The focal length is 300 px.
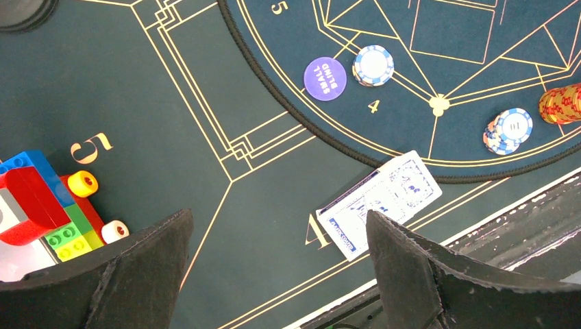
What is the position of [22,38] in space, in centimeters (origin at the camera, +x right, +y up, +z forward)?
(-29.0, 13.6, 31.1)

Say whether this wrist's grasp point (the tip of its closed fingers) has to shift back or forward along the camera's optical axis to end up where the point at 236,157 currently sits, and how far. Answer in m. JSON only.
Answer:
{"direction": "forward", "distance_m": 0.188}

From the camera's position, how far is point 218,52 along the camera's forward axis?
322 millimetres

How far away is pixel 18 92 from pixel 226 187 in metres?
0.25

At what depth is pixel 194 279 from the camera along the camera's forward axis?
1.149ft

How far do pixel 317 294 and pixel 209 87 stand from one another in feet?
0.90

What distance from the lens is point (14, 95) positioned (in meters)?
0.32

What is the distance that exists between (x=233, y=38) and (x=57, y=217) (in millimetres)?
249

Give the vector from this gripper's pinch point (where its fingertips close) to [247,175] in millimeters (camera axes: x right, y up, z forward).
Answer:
(-47, 15, 191)

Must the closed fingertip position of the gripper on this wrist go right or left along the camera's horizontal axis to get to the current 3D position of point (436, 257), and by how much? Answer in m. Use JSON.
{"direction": "right", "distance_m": 0.050}

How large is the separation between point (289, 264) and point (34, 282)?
0.31 m

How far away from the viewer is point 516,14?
33.1cm

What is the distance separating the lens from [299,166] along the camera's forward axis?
0.34 metres

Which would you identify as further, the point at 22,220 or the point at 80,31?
the point at 80,31

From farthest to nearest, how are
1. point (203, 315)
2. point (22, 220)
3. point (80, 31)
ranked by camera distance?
point (203, 315), point (80, 31), point (22, 220)

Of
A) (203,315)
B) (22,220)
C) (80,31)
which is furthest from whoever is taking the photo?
(203,315)

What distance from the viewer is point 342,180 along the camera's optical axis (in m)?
0.34

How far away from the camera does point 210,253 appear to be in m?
0.35

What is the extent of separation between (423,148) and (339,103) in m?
0.11

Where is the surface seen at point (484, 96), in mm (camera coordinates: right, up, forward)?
(220, 82, 339)

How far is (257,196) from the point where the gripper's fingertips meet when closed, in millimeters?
198

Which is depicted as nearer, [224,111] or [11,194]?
[11,194]

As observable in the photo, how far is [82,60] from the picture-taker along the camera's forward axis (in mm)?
316

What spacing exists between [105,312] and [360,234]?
289 mm

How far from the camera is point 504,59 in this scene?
0.34 metres

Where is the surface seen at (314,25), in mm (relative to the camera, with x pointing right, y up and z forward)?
(22, 155, 321)

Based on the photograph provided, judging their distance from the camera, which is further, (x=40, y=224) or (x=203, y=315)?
(x=203, y=315)
